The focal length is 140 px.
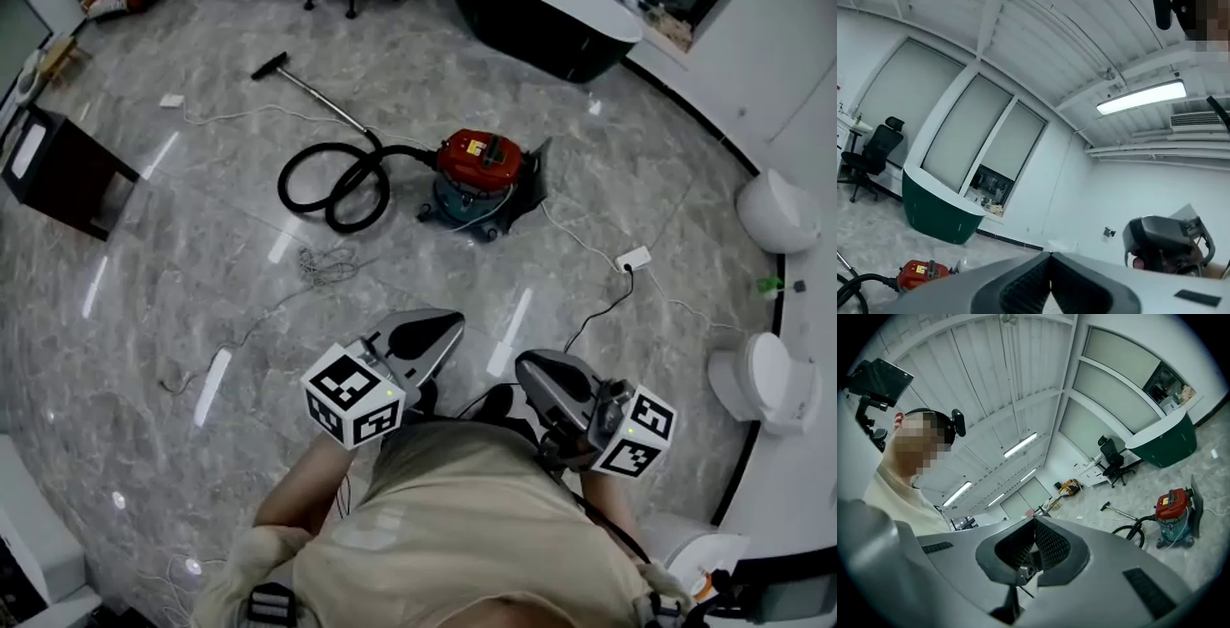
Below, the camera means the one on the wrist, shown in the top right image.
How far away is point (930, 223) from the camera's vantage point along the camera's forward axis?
4.557 ft

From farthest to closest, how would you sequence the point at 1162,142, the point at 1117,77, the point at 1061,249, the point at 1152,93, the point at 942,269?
the point at 1061,249 → the point at 1162,142 → the point at 1117,77 → the point at 1152,93 → the point at 942,269

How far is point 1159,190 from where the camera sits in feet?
5.51

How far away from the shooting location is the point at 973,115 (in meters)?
2.46

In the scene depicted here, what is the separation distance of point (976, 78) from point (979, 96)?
0.36m

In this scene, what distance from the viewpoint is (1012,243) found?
237.0 cm

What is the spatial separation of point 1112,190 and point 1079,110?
5.503 ft

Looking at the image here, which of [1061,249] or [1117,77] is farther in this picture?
[1061,249]

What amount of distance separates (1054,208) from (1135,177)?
1722 mm

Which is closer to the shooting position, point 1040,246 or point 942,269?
point 942,269

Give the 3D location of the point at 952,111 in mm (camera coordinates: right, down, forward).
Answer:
(-1416, -839, 2331)

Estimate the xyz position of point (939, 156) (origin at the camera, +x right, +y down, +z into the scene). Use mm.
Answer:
(-1609, -61, 2217)

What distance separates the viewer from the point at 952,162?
228.9cm

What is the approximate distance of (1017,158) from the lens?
2.75 m

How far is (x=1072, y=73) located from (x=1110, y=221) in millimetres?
2543

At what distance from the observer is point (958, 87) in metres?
2.23

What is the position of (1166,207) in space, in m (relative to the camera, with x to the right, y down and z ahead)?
(1.962, 0.654, 1.449)

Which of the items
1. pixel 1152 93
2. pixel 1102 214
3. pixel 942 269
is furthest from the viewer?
pixel 1102 214

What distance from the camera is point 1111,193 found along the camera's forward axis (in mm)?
2408

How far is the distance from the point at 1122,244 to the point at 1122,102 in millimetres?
2100

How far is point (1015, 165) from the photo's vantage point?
8.973ft

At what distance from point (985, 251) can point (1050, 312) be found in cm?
120.8

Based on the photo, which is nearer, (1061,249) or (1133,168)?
(1061,249)
